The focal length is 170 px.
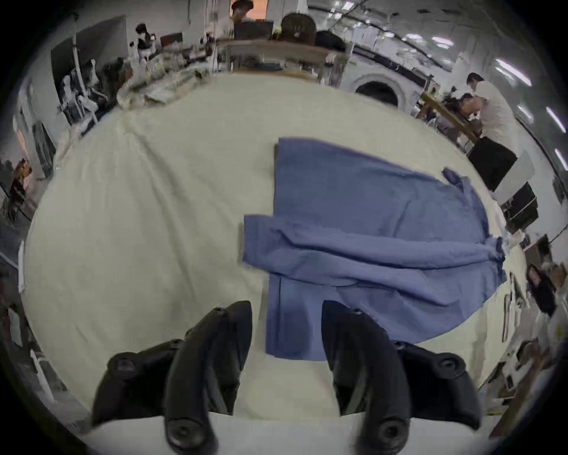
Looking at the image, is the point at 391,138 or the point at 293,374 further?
the point at 391,138

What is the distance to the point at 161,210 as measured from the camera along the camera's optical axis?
16.4 centimetres

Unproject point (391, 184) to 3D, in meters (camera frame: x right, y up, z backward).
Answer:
(0.168, 0.068, -0.226)

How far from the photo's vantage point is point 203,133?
23.8cm

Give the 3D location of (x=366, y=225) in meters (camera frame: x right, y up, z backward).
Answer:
(0.100, 0.003, -0.189)

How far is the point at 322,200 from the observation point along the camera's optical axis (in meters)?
0.20

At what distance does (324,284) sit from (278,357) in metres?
0.08

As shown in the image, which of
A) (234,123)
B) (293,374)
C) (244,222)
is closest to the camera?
(293,374)

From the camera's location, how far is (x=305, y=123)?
0.29 m

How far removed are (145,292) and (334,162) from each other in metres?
0.28

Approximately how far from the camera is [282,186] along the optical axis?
19.9 cm

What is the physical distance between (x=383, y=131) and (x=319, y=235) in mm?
405

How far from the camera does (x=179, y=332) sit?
11.4cm

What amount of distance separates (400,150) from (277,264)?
15.80 inches

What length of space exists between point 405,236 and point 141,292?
317 mm

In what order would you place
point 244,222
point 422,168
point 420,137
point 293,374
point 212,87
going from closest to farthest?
point 293,374
point 244,222
point 422,168
point 212,87
point 420,137

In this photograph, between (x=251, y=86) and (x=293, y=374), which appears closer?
(x=293, y=374)

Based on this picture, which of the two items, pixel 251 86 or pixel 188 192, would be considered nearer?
pixel 188 192

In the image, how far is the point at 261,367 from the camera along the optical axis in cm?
11.2

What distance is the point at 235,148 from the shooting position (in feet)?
0.74

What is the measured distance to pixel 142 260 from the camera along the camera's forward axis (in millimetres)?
135

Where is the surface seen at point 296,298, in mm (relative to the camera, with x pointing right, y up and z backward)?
(11, -62, -140)

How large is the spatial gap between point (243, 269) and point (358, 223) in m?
0.14
